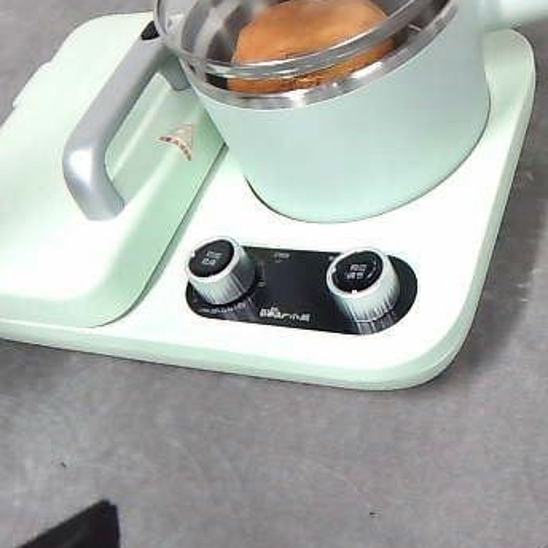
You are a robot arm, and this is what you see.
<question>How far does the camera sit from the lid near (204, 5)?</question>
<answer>38.1 centimeters</answer>
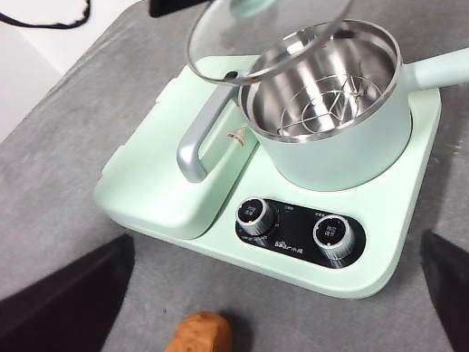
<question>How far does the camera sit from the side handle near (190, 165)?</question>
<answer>41.2 centimeters</answer>
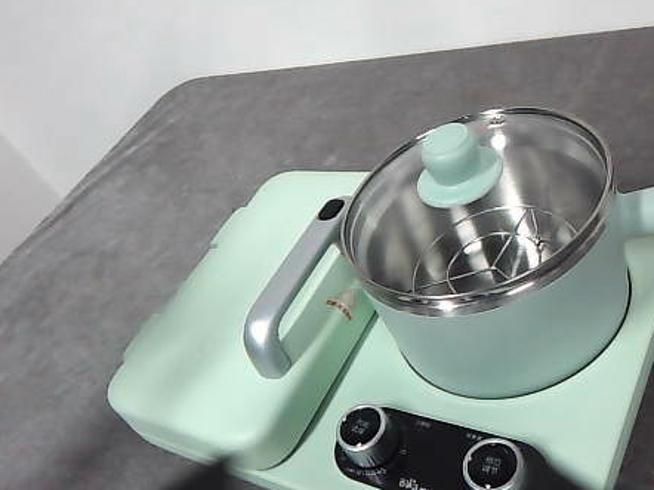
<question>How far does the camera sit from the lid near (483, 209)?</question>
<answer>37.0 centimeters</answer>
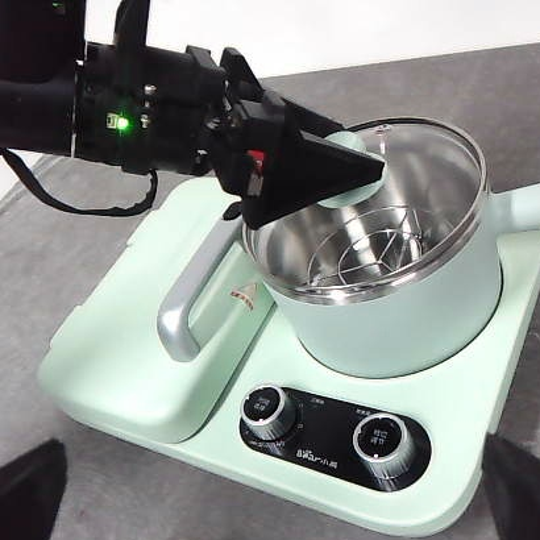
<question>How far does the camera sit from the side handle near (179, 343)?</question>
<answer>41.8 centimeters</answer>
